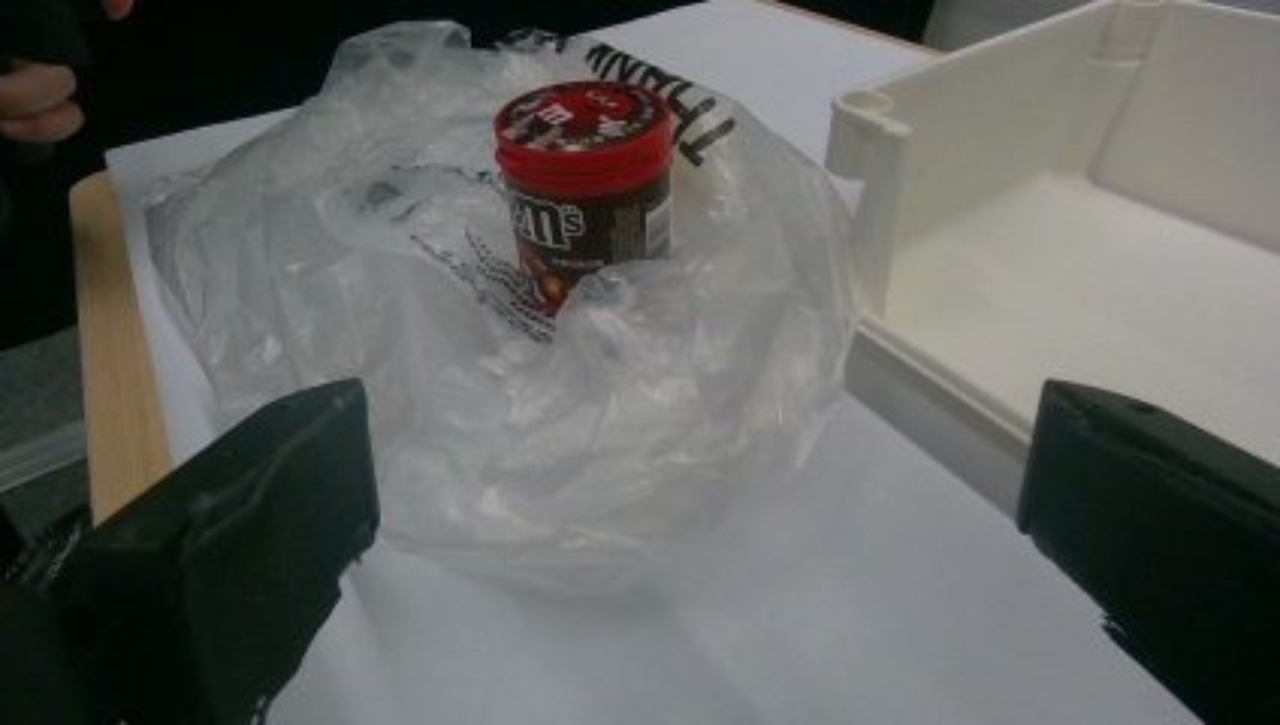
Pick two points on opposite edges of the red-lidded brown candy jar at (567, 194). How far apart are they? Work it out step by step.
True size ≈ 5.9 cm
Edge pixels: (511, 208), (669, 170)
Size in pixels = √((669 - 511)² + (208 - 170)²) = 163 px
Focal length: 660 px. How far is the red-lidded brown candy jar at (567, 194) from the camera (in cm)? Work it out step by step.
Distance = focal length · true size / size in pixels = 660 · 5.9 / 163 = 23.9 cm
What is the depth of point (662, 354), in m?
0.21
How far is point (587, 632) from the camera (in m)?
0.17
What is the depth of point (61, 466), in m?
1.05
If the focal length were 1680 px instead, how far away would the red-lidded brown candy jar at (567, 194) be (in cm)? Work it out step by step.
Distance = focal length · true size / size in pixels = 1680 · 5.9 / 163 = 60.8 cm
